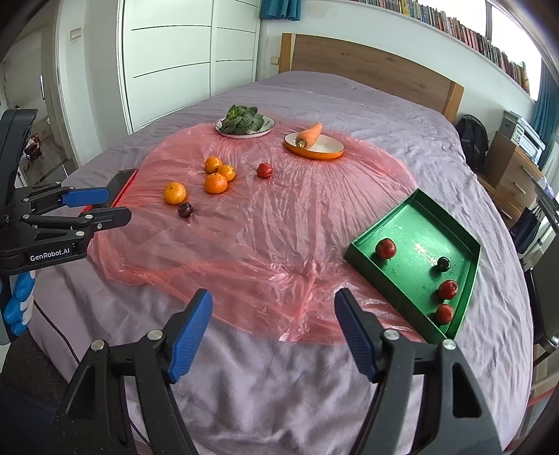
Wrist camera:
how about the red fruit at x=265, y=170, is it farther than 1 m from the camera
no

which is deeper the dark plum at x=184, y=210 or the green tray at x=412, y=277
the dark plum

